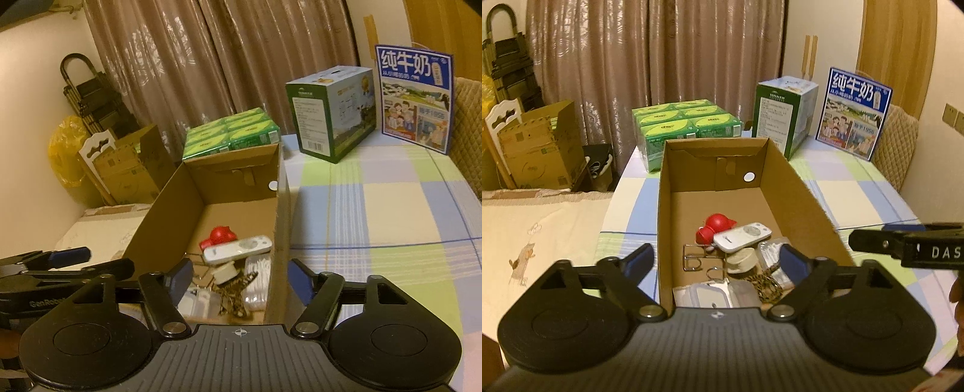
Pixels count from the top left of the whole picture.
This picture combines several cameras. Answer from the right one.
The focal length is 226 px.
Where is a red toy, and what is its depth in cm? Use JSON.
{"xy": [712, 227], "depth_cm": 37.1}
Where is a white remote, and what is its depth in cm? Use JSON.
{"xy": [742, 237], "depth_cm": 35.3}
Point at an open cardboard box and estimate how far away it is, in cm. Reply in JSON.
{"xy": [801, 193], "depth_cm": 33.5}
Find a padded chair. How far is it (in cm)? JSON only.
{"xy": [898, 144], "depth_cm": 74.6}
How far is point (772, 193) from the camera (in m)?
0.445
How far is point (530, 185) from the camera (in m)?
0.885
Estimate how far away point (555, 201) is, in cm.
82.1
